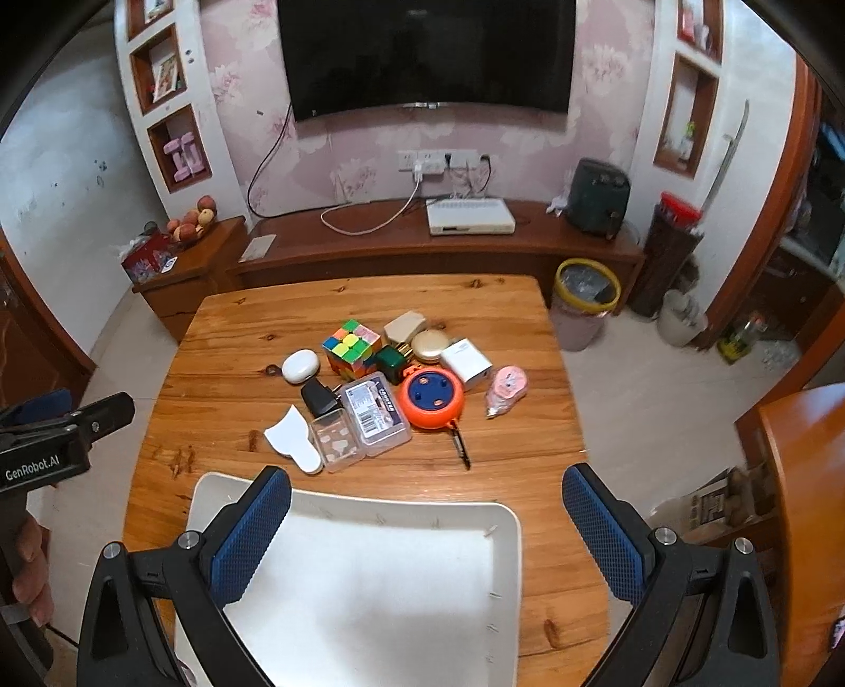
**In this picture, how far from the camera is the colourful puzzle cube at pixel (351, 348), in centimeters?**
38.8 cm

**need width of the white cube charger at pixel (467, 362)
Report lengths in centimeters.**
6.0 cm

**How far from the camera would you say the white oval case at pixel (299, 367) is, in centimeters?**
41.4 cm

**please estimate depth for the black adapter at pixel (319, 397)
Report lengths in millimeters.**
384 mm

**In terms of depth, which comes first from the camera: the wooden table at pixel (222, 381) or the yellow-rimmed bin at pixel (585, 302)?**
the wooden table

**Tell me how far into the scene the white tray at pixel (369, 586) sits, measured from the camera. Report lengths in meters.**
0.278 m

